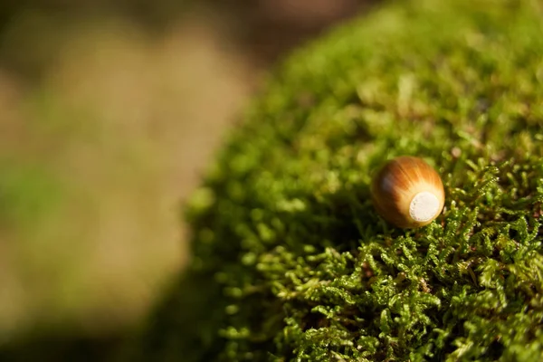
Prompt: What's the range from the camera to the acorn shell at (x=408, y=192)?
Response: about 165 mm

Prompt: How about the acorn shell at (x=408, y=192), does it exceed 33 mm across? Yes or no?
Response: no

